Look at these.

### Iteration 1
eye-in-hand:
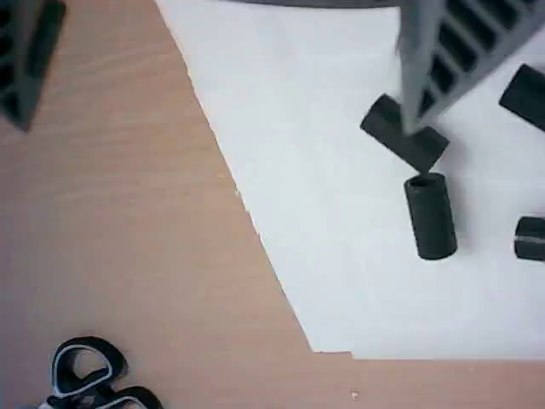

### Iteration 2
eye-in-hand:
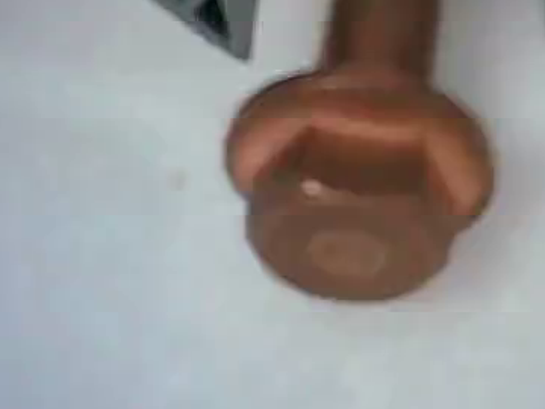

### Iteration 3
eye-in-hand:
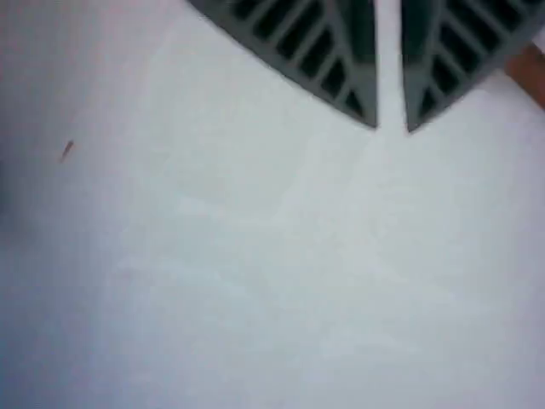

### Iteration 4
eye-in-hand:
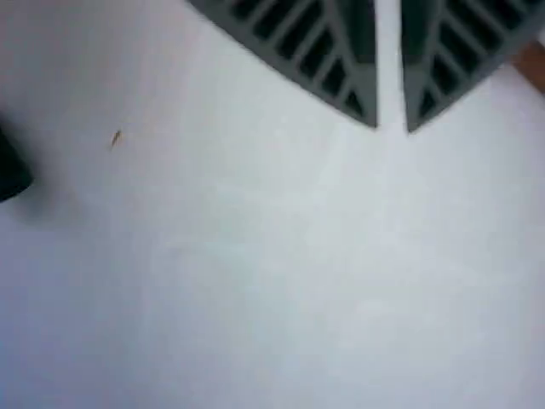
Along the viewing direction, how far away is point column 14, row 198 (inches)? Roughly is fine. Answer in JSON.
{"estimate_in": 9}
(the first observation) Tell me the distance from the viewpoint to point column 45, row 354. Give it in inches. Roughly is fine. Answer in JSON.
{"estimate_in": 10}
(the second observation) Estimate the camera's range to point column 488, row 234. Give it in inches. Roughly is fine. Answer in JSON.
{"estimate_in": 6}
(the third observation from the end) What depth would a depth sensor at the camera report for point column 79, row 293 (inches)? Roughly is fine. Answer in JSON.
{"estimate_in": 7}
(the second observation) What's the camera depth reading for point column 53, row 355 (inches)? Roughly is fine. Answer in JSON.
{"estimate_in": 7}
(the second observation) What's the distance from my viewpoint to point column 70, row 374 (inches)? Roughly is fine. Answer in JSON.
{"estimate_in": 7}
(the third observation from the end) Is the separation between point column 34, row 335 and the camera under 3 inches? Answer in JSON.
{"estimate": false}
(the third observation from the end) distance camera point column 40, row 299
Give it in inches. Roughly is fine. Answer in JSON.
{"estimate_in": 7}
